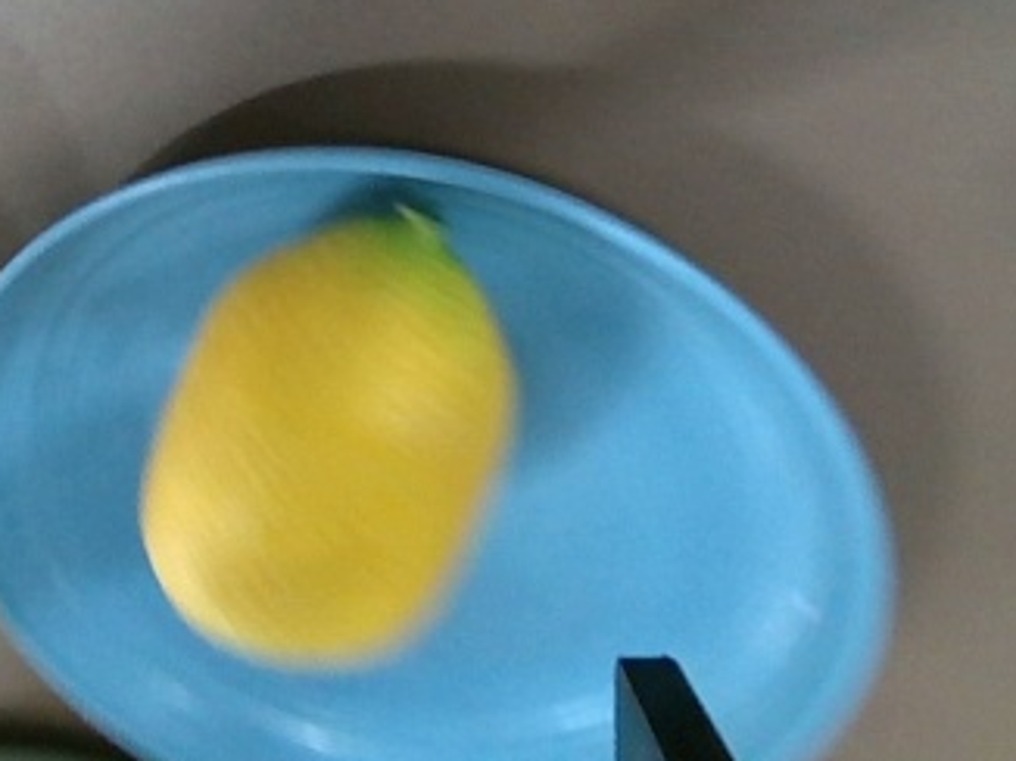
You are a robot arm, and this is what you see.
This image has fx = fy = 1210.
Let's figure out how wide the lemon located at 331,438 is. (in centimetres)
I'd say 5.8 centimetres.
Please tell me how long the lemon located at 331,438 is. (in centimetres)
8.3 centimetres.
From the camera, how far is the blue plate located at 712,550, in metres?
It's 0.257 metres away.
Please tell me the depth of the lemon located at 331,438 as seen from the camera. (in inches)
7.7 inches, roughly.
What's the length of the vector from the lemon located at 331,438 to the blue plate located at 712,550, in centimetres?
Roughly 10.7 centimetres.
